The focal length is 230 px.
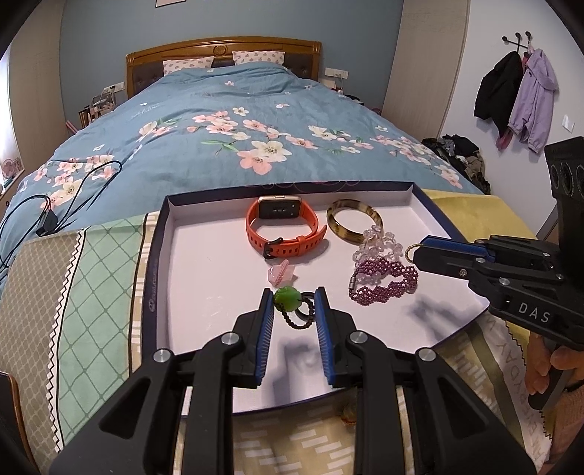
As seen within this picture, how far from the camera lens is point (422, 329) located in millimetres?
156

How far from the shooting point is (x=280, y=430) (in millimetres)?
100

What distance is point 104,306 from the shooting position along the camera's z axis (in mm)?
135

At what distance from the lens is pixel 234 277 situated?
17.6 cm

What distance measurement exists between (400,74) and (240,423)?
2.709 m

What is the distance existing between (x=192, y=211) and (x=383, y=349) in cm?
20.1

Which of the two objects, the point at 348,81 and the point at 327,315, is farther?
the point at 348,81

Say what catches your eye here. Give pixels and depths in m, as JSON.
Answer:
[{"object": "shallow navy-rimmed white tray", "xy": [158, 257], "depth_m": 0.155}, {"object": "green bead pendant", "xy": [287, 296], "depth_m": 0.120}]

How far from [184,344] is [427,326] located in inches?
7.48

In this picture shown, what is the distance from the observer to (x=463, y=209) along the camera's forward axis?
29.7cm

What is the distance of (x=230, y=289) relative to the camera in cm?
16.8

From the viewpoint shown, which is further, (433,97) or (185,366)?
(433,97)

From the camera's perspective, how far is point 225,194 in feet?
0.696

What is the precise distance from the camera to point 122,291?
150 mm

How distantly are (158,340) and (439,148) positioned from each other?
1.817 metres

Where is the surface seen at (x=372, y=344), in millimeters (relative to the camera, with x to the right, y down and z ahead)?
(30, 40, 74)

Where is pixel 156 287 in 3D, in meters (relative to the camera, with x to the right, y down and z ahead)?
(-0.095, 0.035, 0.138)

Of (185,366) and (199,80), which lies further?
(199,80)
